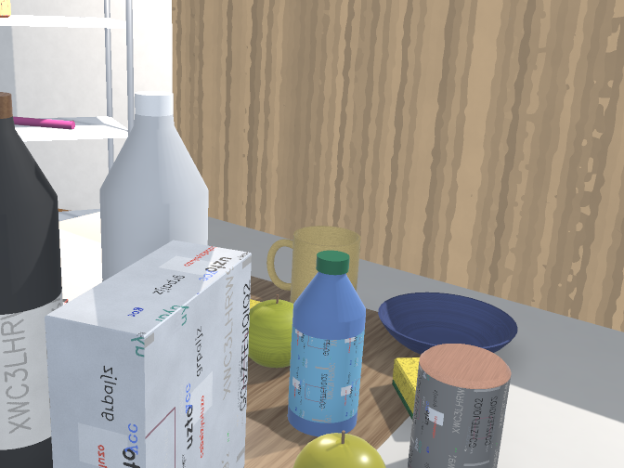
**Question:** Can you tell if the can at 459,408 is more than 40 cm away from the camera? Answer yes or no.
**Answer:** Yes.

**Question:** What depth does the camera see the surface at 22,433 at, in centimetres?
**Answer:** Approx. 57.9 cm.

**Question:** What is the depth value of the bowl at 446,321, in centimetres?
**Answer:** Approx. 94.4 cm.

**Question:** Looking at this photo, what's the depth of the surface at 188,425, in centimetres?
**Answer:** Approx. 48.4 cm.

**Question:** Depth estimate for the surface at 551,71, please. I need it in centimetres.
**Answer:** Approx. 102.5 cm.

